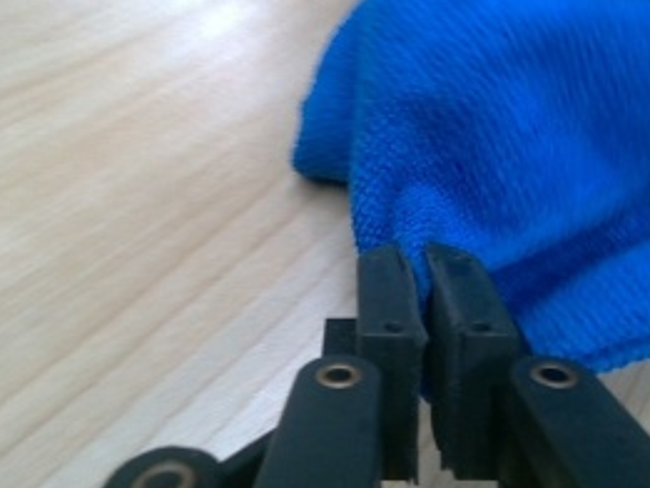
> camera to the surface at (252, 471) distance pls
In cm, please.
6.7 cm
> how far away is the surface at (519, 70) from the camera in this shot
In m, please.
0.122 m
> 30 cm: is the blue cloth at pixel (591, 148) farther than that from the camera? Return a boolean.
false
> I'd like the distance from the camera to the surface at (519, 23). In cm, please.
12.1 cm
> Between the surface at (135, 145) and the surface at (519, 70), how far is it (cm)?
11.0 cm
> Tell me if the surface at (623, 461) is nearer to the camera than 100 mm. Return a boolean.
true
